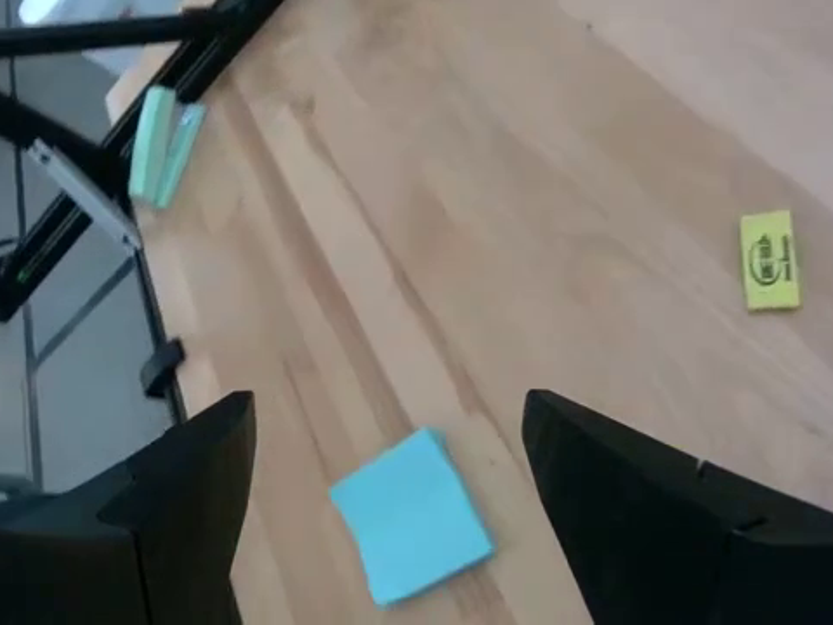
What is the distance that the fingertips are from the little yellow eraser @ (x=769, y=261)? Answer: The gap is 0.250 meters.
